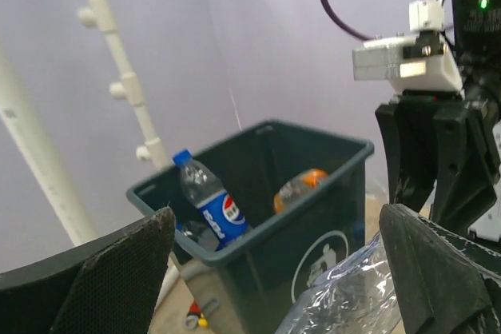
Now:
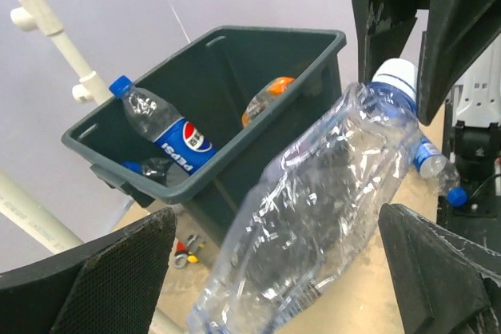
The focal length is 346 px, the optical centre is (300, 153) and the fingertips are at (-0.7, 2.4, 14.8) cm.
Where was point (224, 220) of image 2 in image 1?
[248, 292]
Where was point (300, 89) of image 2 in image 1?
[330, 186]
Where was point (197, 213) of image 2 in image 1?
[228, 281]
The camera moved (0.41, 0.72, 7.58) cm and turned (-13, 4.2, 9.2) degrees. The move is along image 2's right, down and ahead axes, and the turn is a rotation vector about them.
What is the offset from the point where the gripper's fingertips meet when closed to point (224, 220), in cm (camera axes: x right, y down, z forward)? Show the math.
Match in image 1: (248, 292)
Lens distortion: small, but the parallax is too slight for a reliable depth
Depth by eye ≈ 37.3 cm
Right of the camera = (x - centre x) × depth / focal length = (224 - 300) × 37.3 / 346 = -8.2 cm
Down from the camera = (y - centre y) × depth / focal length = (220 - 153) × 37.3 / 346 = 7.2 cm
From the fingertips = (right, down, depth) - fingertips = (-8.2, 7.2, 37.3) - (-0.7, 2.4, 14.8) = (-7.5, 4.8, 22.5) cm
Between the fingers? no
